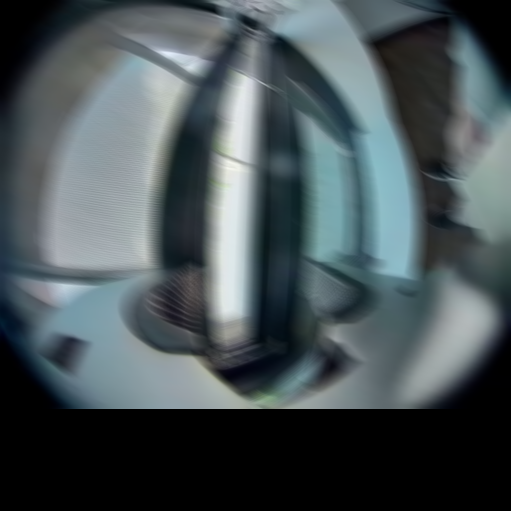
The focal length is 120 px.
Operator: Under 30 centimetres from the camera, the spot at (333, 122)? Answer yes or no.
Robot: No.
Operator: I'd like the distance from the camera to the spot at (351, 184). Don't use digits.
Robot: Sixty-eight centimetres.
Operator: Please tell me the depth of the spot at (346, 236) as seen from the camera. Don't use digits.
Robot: Sixty-two centimetres.
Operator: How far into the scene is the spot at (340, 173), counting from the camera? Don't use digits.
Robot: Sixty-five centimetres.
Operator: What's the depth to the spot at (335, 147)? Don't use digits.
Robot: Sixty-six centimetres.
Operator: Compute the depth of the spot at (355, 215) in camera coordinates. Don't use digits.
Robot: Sixty-four centimetres.
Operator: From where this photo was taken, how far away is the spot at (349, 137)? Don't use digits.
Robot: Seventy centimetres.
